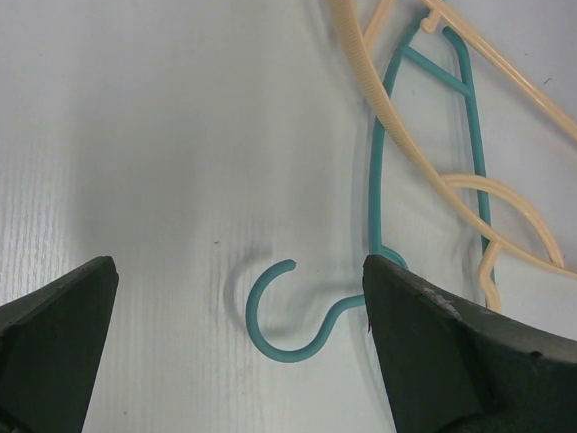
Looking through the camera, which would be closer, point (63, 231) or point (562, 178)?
point (63, 231)

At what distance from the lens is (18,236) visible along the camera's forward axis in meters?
0.21

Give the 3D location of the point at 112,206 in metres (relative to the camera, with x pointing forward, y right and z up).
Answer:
(0.225, -0.095, 0.005)

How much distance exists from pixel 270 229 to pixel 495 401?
0.19 meters

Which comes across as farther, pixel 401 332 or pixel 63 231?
pixel 63 231

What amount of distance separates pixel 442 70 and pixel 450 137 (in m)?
0.04

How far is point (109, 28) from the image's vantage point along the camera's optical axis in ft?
0.72

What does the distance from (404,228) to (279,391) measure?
0.13 m

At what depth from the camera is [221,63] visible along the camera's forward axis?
0.24 meters

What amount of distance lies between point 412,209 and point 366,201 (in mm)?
36

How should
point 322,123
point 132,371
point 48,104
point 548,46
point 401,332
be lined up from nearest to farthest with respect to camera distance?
point 401,332
point 48,104
point 132,371
point 322,123
point 548,46

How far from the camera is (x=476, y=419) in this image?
0.08m

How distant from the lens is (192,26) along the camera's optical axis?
9.37 inches

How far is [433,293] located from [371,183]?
0.18 m

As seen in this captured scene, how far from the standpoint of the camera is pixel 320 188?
0.27 meters

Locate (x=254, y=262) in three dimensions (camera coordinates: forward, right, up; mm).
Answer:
(257, -21, -27)

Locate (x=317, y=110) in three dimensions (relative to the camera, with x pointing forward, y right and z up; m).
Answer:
(0.270, 0.017, 0.066)

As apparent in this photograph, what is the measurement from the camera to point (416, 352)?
10.8 centimetres

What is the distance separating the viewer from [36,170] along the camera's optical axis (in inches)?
8.23

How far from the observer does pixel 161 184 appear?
234 mm

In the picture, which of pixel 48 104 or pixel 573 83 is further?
pixel 573 83

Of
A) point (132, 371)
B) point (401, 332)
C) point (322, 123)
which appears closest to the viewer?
point (401, 332)

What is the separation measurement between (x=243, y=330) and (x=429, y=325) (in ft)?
0.56
